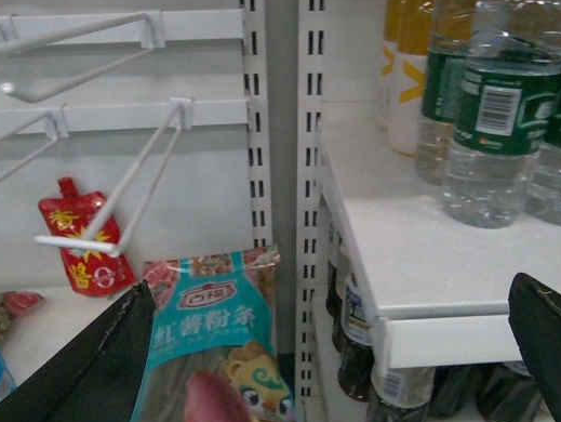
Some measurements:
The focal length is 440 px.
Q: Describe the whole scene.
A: White shelving with slotted metal uprights fills the view, with empty wire hooks at the upper left and a red pouch and a teal bag with Chinese writing below them. On the right, clear bottles with green labels and some orange and white containers stand on a shelf, with darker bottles underneath. Dark gripper fingers show at both sides, and a blurry reddish object is at the bottom.
Q: How far off is point 213,13 from whoever took this picture, in metres? Return JSON.
A: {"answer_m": 0.453}
Q: Quick one: depth of the snack bag at 210,369, in metres? Return JSON.
A: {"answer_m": 0.456}
Q: Of point 486,246 and point 13,405, which lies nearer to the camera? Return JSON.
A: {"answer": "point 13,405"}
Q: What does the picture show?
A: A gripper's dark fingers reach toward white store-style shelving with packaged food on the left and bottled drinks on the right.
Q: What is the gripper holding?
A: Nothing that can be seen.
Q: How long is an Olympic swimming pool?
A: 50 metres.
